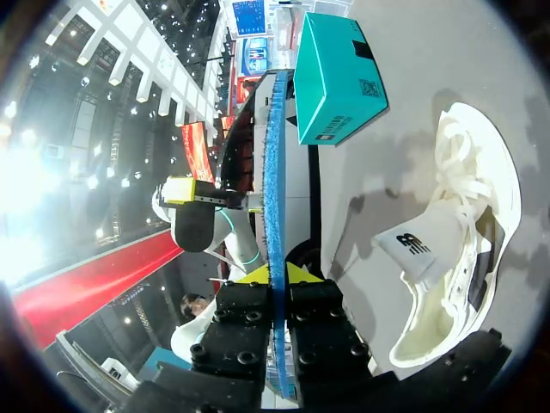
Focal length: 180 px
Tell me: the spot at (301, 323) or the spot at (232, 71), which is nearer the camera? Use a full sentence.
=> Weighing the spot at (301, 323) against the spot at (232, 71) for camera distance, the nearer is the spot at (301, 323).
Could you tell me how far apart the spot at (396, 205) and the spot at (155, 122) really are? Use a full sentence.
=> The segment joining the spot at (396, 205) and the spot at (155, 122) has a length of 6.956 m.
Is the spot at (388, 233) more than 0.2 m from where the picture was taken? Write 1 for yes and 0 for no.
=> 0
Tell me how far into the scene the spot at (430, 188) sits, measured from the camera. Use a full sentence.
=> The depth of the spot at (430, 188) is 0.209 m.
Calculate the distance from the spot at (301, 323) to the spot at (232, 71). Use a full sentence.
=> The Euclidean distance from the spot at (301, 323) to the spot at (232, 71) measures 8.566 m.
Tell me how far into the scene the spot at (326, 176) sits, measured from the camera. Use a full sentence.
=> The distance between the camera and the spot at (326, 176) comes out to 0.811 m.
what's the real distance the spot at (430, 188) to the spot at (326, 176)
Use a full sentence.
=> Taking depth into account, the spot at (430, 188) and the spot at (326, 176) are 0.608 m apart.
